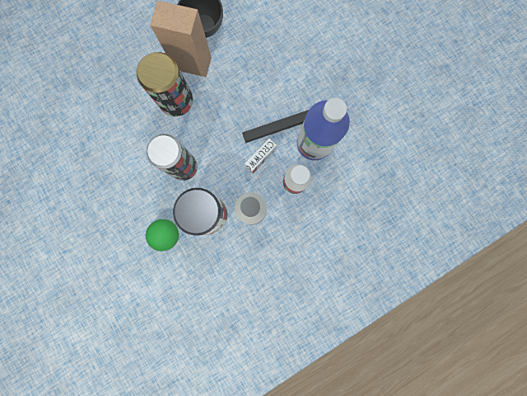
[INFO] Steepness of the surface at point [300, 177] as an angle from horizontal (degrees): 0
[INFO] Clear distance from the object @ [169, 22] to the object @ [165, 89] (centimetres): 2.5
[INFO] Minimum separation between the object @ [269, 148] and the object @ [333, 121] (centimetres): 4.0
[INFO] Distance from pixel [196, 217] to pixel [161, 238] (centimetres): 9.3
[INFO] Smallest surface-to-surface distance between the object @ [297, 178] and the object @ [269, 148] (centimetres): 4.5
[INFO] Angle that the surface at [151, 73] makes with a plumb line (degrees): 90
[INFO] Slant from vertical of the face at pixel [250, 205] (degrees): 90
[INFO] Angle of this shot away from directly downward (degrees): 5
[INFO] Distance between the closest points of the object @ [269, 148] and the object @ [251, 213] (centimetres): 4.2
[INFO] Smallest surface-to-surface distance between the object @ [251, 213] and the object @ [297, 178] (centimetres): 4.6
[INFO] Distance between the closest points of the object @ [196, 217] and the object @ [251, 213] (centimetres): 2.0
